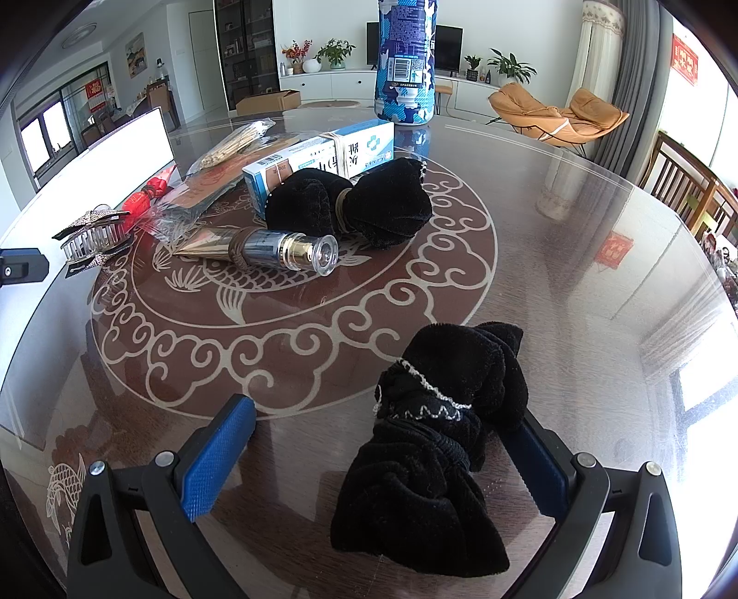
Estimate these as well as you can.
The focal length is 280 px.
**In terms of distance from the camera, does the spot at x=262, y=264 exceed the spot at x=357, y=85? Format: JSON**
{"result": false}

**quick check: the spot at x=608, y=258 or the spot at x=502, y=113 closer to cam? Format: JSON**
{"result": "spot at x=608, y=258"}

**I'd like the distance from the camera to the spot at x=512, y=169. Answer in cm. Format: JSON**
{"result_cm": 26.3}

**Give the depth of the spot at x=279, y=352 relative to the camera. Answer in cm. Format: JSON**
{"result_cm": 12.9}

